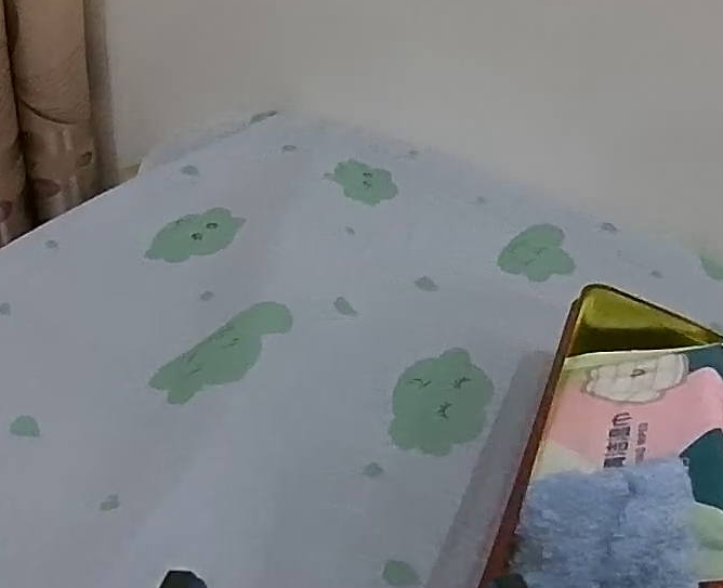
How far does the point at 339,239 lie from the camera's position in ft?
1.266

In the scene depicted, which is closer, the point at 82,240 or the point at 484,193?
the point at 82,240

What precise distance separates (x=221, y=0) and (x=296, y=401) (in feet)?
1.411

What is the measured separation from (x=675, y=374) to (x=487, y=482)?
9.0 cm

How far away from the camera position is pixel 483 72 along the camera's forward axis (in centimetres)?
47.6

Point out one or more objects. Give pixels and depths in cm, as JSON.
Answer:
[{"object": "tray", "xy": [615, 322], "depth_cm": 30.2}, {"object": "pink packet", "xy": [626, 425], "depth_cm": 23.4}]

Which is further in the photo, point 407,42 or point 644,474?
point 407,42

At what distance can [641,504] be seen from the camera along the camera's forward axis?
164 millimetres

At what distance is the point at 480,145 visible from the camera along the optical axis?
1.656 ft

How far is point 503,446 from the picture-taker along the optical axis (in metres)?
0.277

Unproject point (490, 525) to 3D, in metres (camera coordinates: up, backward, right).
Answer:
(-0.088, -0.242, 0.050)

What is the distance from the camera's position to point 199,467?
0.239m

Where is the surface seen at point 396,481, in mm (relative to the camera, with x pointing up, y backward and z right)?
(-72, -252, 14)

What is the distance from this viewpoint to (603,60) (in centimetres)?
42.7

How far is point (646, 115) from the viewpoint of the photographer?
1.409 ft

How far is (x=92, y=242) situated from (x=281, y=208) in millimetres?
117

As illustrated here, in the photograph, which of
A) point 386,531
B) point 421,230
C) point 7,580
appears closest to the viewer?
point 7,580

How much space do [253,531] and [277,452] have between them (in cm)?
3.9
